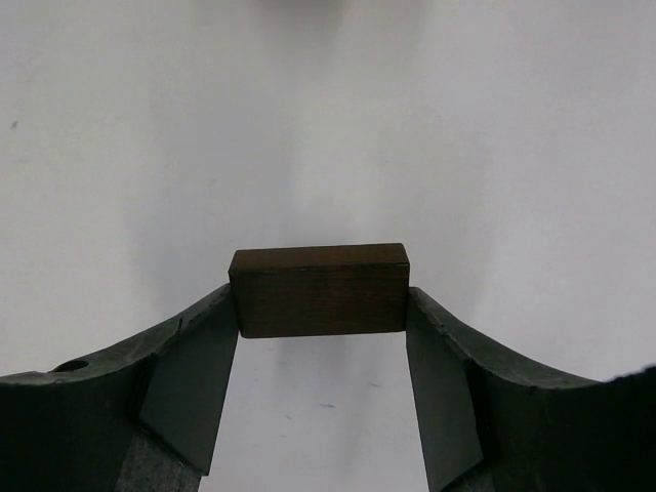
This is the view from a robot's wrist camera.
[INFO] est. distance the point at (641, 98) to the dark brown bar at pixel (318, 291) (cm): 20.0
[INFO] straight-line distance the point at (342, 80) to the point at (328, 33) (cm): 2.1
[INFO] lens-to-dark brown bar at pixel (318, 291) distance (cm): 13.5
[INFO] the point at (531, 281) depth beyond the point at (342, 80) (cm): 6.4
